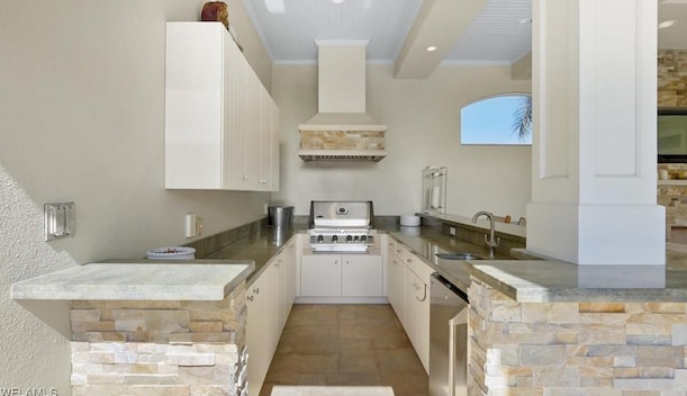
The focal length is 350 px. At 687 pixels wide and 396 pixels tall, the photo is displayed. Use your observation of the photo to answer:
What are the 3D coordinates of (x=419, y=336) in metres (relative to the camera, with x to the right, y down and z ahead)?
(0.53, 0.95, 2.39)

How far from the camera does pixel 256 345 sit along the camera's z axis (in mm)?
1898

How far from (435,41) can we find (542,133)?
2222 mm

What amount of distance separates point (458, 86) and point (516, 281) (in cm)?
418

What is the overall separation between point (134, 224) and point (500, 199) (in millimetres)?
4336

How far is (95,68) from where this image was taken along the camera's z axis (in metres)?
1.23

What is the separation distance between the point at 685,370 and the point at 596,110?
0.84 meters

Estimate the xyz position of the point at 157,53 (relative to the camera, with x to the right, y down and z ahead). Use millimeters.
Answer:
(-855, -667, 1614)

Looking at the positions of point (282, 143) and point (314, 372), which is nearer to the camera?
point (314, 372)

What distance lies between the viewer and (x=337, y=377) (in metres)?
2.28

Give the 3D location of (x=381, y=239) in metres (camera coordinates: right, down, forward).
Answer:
(0.42, 0.45, 3.79)

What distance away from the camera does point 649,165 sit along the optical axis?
48.7 inches

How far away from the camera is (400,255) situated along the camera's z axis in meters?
3.09

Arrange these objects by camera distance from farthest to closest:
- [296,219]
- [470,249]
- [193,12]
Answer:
[296,219] → [470,249] → [193,12]

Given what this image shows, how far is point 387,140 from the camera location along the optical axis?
4.51m

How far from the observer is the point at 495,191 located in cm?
462

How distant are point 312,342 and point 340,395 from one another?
744 millimetres

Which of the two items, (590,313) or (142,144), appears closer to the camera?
(590,313)

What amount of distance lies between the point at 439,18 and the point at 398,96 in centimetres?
167

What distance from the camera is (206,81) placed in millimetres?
1657

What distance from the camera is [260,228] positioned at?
12.3 feet

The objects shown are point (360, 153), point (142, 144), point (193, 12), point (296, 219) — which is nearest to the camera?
point (142, 144)

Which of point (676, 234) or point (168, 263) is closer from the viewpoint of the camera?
point (168, 263)
